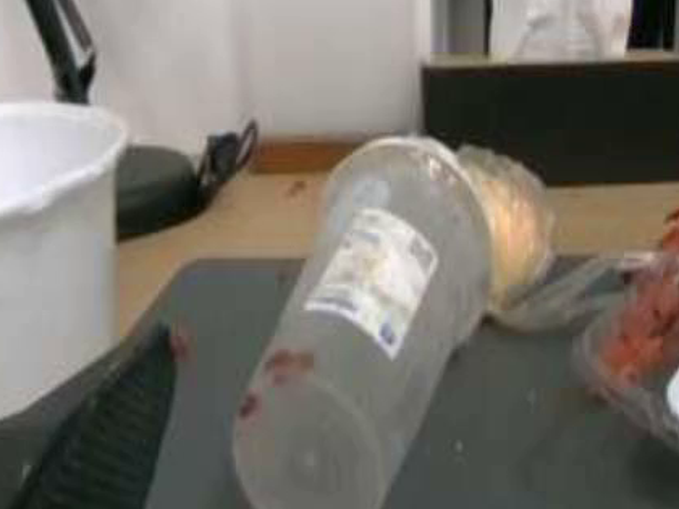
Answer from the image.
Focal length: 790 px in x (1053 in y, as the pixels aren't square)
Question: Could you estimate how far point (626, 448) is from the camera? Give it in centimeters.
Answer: I'd say 32.1 cm.

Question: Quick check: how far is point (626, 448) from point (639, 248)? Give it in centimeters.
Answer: 22.4 cm

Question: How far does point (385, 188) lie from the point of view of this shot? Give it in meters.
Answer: 0.348 m.

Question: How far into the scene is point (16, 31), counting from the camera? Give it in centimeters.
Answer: It's roughly 78.6 cm from the lens.

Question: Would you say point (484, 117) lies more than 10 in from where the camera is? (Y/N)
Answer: Y

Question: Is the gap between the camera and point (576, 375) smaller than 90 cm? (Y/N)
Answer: Y

